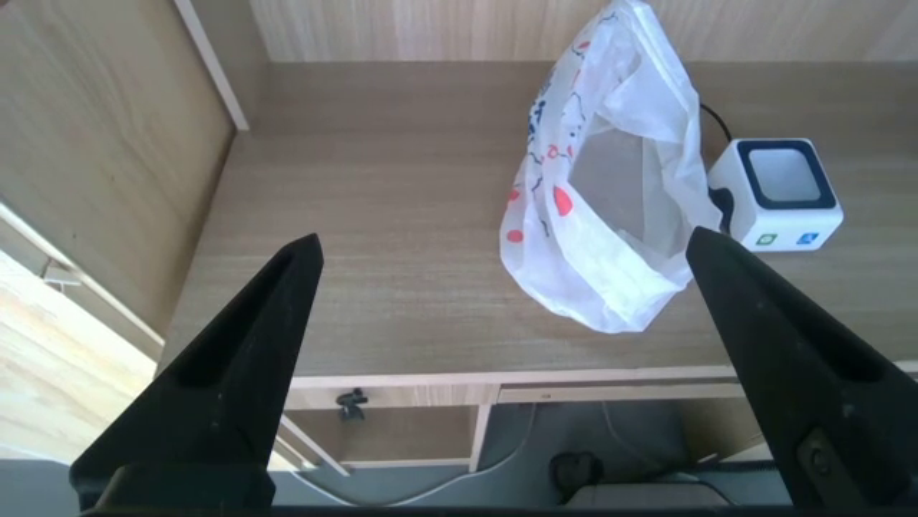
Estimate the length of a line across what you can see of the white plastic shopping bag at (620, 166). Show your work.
Physical span: about 19.7 cm
Endpoints: (526, 142), (708, 189)
Span in pixels = sqrt((708 - 526)^2 + (189 - 142)^2) = 188 px
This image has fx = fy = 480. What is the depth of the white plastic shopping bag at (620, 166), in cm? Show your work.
Depth = focal length * physical span / span in pixels = 480 * 19.7 / 188 = 50.3 cm
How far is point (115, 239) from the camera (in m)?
0.390
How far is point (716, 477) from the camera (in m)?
0.984
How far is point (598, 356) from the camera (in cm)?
41.8
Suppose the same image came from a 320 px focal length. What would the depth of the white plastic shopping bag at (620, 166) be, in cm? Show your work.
Depth = focal length * physical span / span in pixels = 320 * 19.7 / 188 = 33.5 cm
